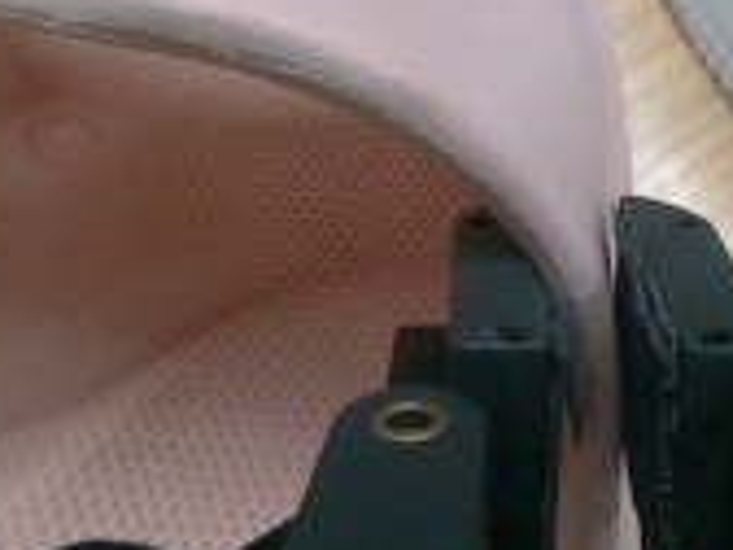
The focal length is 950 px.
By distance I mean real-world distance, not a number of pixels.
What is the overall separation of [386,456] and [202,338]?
85 mm

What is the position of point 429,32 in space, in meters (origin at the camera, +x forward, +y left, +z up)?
(0.093, -0.006, 0.024)

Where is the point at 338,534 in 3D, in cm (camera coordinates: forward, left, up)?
(6.3, 0.2, -1.7)

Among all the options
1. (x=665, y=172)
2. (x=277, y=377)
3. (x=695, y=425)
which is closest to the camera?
(x=695, y=425)

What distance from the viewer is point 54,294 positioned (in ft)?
0.469

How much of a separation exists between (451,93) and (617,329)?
29 millimetres

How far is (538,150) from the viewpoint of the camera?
0.315 feet

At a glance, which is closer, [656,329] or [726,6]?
[656,329]

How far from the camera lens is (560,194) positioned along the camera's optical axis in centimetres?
9.5

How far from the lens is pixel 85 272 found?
5.76 inches

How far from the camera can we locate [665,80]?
0.189 metres

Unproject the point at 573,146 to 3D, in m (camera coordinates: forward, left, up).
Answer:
(0.103, -0.023, 0.014)

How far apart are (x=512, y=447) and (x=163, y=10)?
0.153ft

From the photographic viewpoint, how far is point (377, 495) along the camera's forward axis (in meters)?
0.066

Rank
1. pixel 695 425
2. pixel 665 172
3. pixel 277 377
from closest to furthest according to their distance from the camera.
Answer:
pixel 695 425 → pixel 277 377 → pixel 665 172

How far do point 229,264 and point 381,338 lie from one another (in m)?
0.026

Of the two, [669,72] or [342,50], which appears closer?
[342,50]

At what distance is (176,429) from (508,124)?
75 mm

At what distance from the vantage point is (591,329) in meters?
0.094

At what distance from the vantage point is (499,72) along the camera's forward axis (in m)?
0.097

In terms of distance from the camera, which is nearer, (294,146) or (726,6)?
(294,146)

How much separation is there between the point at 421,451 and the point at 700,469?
25 millimetres

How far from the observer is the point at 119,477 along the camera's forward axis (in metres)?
0.137
